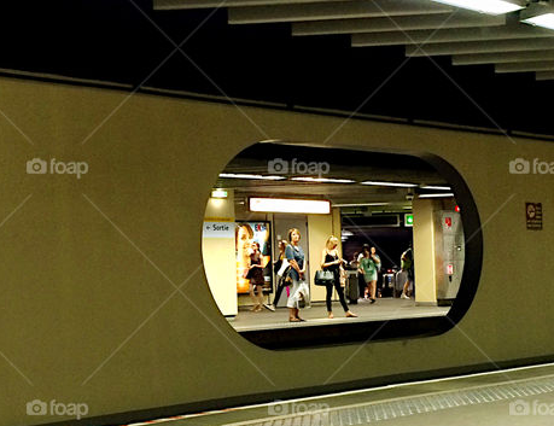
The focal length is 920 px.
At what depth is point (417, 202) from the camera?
23.1m

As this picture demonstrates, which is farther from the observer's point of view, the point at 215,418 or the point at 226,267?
the point at 226,267

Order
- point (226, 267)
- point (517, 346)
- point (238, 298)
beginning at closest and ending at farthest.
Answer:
point (517, 346)
point (226, 267)
point (238, 298)

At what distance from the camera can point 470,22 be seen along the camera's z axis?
8128mm

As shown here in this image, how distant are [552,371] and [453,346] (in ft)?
4.03

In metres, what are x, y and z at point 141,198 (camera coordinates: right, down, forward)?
(-1.14, -0.12, 7.75)

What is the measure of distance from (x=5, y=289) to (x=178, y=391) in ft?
5.92

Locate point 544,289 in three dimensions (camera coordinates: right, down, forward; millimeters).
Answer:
(3298, 939, 11321)

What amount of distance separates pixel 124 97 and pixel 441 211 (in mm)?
16047

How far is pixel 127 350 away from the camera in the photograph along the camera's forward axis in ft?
24.8

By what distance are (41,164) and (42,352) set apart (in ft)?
4.79

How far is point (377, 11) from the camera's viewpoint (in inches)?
302

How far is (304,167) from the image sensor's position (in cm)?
1593

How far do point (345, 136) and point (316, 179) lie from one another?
9.46m

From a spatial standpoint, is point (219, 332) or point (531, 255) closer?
point (219, 332)

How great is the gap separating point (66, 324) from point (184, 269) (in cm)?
120

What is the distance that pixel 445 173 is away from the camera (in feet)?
35.0

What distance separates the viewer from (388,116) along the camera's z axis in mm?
9725

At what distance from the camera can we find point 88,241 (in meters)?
7.40

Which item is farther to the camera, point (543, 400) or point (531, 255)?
point (531, 255)

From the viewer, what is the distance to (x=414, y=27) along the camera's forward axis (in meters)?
8.39

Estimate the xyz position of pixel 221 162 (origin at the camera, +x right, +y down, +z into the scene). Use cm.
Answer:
(-50, -45, 833)

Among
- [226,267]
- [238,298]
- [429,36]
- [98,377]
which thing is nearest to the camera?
[98,377]
